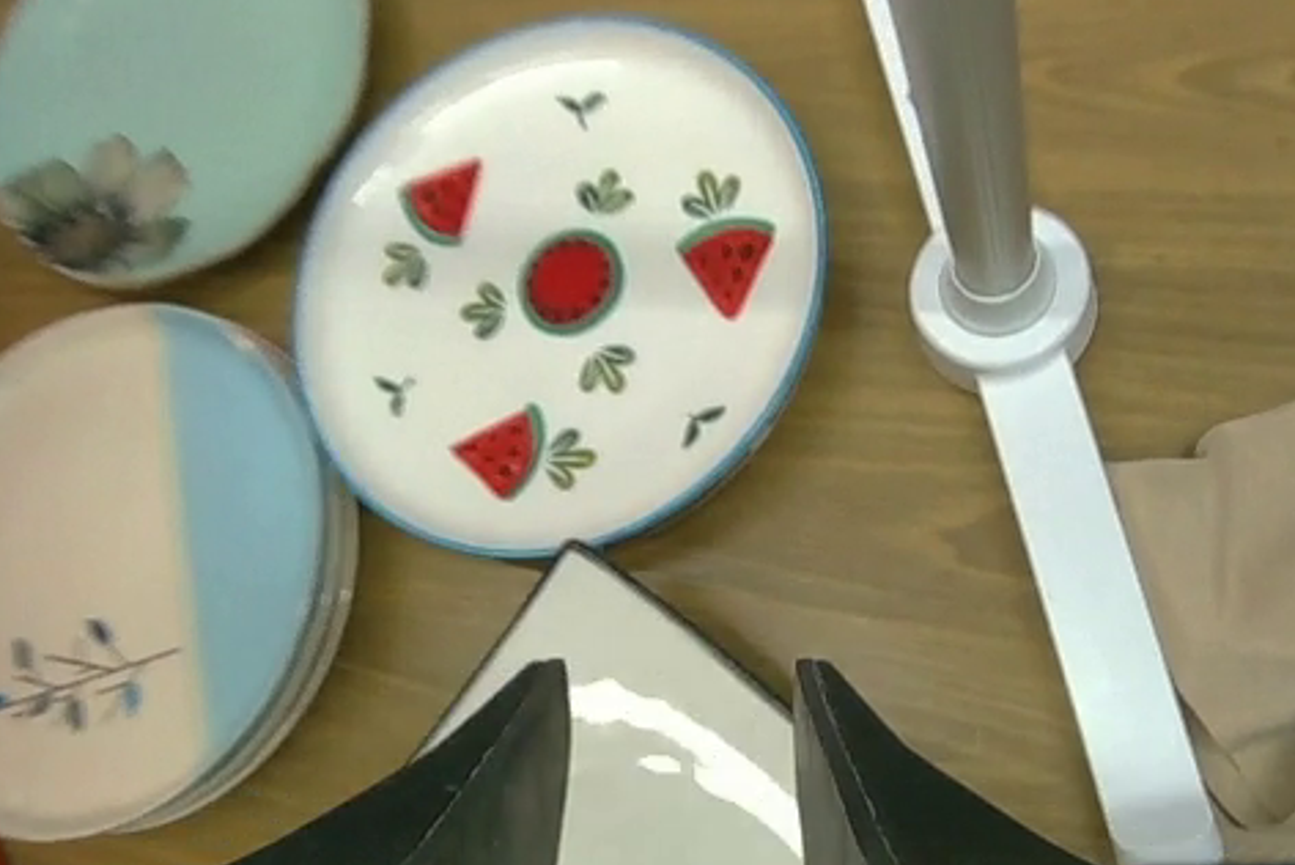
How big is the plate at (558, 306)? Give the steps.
Real span ≈ 20.3 cm
Edge pixels: (302, 374), (822, 200)
Span in the image = sqrt((822 - 302)^2 + (374 - 200)^2) = 548 px
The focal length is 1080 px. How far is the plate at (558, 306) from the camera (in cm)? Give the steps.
Depth = focal length * real span / span in the image = 1080 * 20.3 / 548 = 40.0 cm
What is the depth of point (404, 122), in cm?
41.9
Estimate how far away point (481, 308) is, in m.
0.402
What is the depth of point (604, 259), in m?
0.392
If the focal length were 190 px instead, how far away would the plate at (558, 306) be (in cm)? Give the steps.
Depth = focal length * real span / span in the image = 190 * 20.3 / 548 = 7.0 cm
